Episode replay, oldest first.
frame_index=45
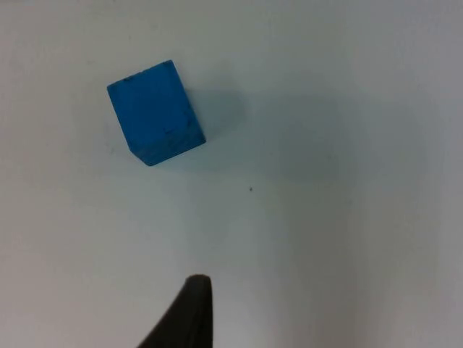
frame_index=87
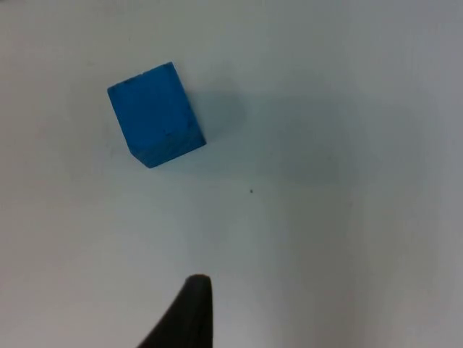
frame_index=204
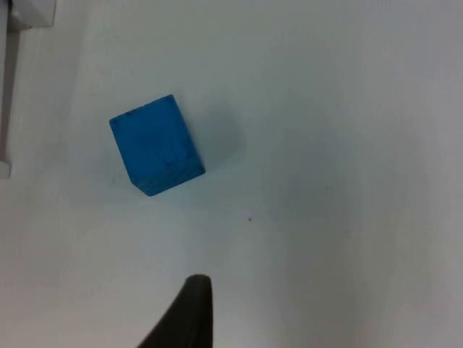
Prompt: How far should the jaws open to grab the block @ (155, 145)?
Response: My estimate is 5 cm.

